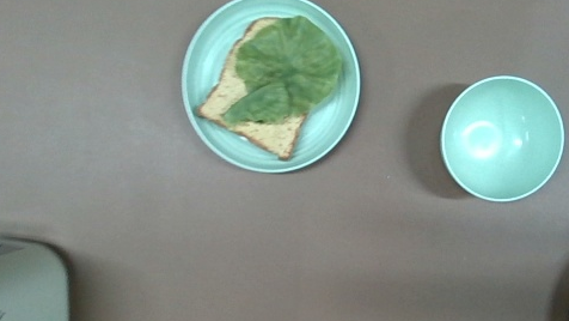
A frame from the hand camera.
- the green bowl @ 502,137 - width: 12.9 cm.
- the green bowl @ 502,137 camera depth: 53.9 cm.
